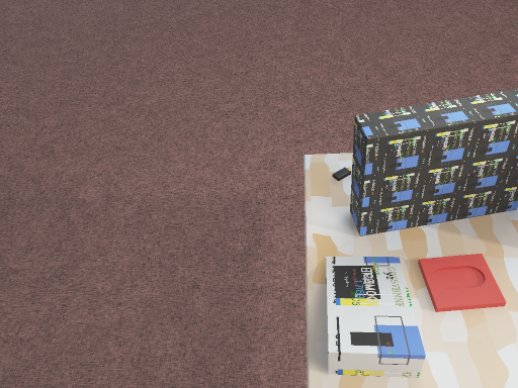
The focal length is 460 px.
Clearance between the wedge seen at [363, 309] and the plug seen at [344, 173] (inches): 5.4 in
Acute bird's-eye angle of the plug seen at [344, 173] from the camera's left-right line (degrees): 34 degrees
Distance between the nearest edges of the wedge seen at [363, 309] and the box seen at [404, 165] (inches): 1.3 in
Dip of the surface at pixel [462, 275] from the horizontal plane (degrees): 0 degrees
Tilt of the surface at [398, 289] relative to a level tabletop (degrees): 17 degrees
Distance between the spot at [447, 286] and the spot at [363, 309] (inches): 4.3 in
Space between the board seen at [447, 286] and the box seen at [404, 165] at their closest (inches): 2.1 in
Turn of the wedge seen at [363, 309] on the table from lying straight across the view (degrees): 85 degrees
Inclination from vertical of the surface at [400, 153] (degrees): 0 degrees
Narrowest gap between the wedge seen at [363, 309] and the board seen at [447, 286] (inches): 0.8 in
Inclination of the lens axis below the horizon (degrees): 43 degrees
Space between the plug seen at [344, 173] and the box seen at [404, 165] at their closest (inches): 2.4 in
